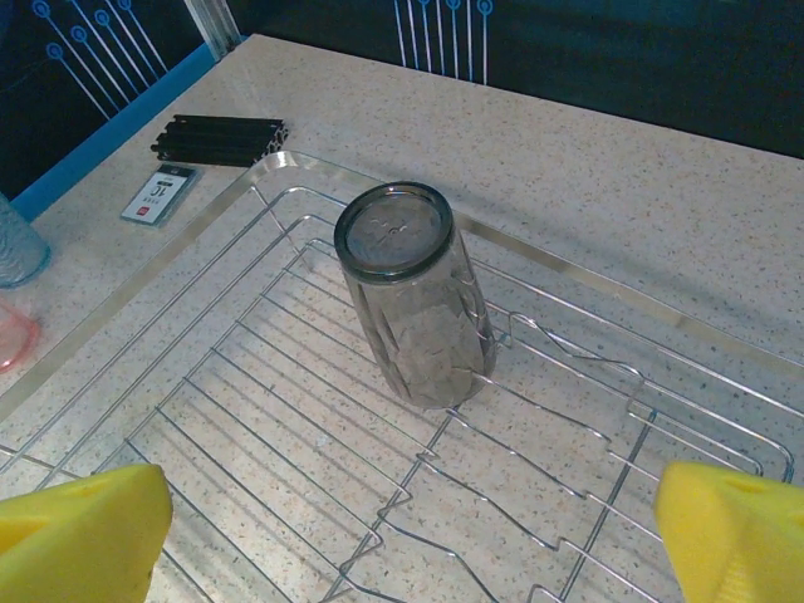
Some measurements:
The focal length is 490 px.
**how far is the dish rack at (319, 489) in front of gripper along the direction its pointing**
16.9 cm forward.

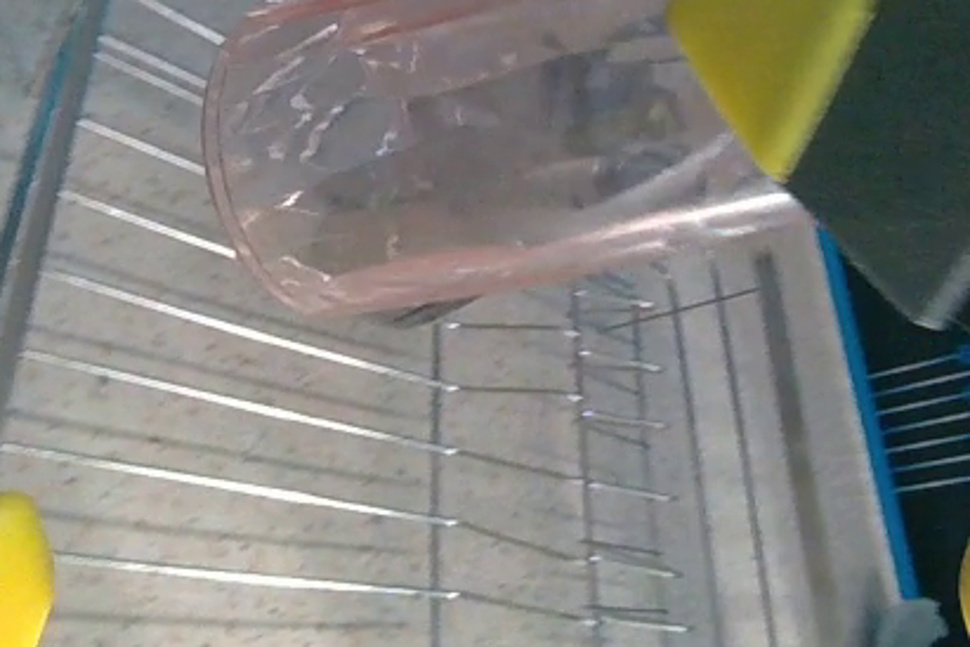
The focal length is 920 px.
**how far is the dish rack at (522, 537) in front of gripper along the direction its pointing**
27.2 cm forward.

